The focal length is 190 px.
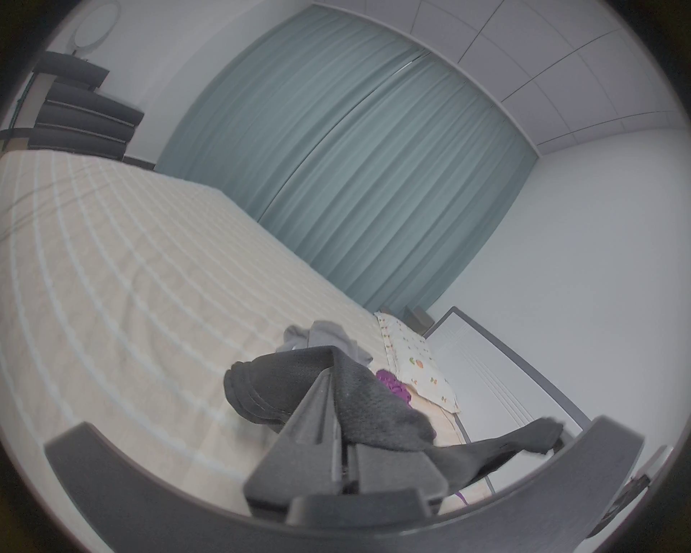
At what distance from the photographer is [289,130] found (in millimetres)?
1327

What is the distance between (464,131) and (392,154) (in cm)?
79.7

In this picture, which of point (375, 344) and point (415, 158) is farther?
point (415, 158)

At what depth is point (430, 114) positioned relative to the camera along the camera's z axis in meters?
1.252

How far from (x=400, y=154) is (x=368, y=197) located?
47.3cm

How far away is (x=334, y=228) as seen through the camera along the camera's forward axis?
1514 millimetres

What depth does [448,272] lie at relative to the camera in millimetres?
1587

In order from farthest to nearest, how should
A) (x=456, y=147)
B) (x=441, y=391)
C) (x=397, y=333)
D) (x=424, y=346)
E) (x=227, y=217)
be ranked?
(x=456, y=147)
(x=424, y=346)
(x=397, y=333)
(x=227, y=217)
(x=441, y=391)

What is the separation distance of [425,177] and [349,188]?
2.161ft

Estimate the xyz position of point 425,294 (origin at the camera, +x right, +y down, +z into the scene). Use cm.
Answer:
(76.6, 16.9, 167.0)

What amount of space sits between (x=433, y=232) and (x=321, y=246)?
3.198 feet

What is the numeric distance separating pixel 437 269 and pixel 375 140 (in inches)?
49.40

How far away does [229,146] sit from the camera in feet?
4.441

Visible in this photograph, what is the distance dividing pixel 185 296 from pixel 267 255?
1.866 ft

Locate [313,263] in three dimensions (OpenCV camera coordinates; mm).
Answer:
(-266, -111, 1581)

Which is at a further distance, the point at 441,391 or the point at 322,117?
the point at 322,117

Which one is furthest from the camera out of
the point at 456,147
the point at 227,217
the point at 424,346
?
the point at 456,147

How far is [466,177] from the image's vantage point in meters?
1.373

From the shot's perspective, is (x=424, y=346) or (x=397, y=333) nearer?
(x=397, y=333)

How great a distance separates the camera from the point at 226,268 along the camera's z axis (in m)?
0.545

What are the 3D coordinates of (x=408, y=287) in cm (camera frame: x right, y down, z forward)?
(58.5, 9.9, 166.2)

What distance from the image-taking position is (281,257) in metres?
0.995

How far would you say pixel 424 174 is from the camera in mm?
1388
